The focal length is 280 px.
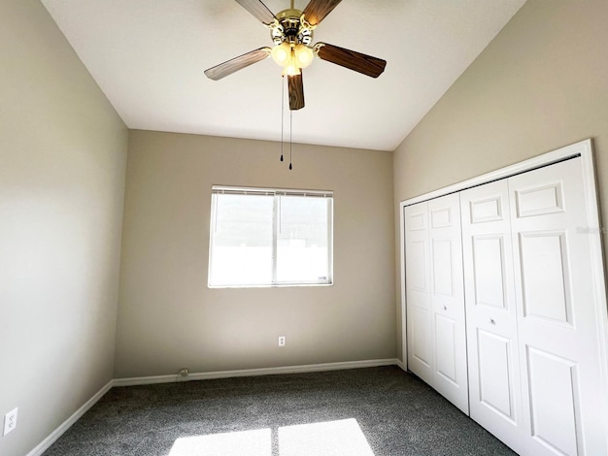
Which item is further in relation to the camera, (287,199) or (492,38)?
(287,199)

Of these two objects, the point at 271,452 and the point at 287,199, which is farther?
the point at 287,199

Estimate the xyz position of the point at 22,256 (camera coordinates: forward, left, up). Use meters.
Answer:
(1.61, 1.66, -0.17)

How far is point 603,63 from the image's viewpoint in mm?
1454

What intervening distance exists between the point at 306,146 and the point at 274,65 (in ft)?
3.73

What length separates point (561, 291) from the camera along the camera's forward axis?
162 cm

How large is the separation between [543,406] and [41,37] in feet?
12.6

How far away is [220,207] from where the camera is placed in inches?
122

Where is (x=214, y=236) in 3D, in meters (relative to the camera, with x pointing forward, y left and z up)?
(3.07, 1.00, -0.09)

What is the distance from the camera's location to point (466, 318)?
2.33 meters

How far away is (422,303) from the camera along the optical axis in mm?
2902

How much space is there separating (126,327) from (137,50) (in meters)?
2.49

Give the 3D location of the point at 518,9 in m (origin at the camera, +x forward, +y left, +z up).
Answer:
(1.90, -1.46, 1.49)

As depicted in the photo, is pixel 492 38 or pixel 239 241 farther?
pixel 239 241

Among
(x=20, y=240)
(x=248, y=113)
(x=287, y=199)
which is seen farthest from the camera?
(x=287, y=199)

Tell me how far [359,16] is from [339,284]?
250cm

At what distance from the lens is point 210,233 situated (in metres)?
3.00

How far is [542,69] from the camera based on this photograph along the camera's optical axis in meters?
1.77

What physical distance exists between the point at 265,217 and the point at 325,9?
6.98 feet

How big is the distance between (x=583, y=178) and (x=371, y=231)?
2.01m

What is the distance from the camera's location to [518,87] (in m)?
1.93

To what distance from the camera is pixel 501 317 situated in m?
2.01

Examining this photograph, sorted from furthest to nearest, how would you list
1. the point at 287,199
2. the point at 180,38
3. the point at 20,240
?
the point at 287,199
the point at 180,38
the point at 20,240
